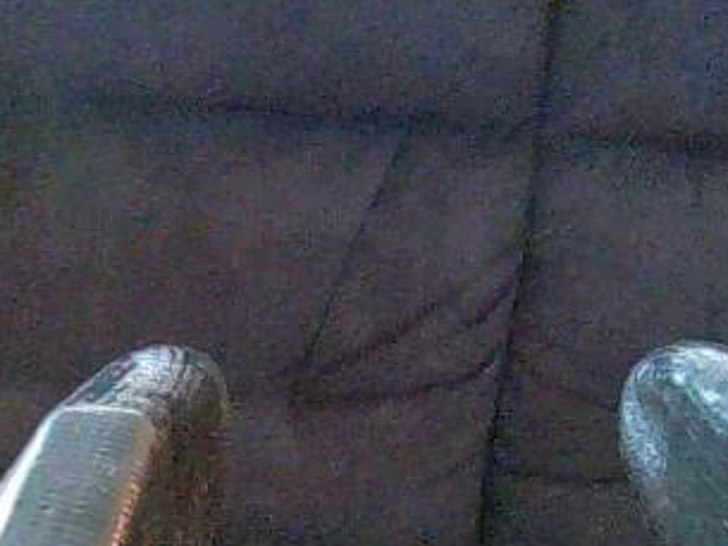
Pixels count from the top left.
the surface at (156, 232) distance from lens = 63.1 centimetres
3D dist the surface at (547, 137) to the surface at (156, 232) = 26.2 centimetres
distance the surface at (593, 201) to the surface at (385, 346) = 16.5 centimetres
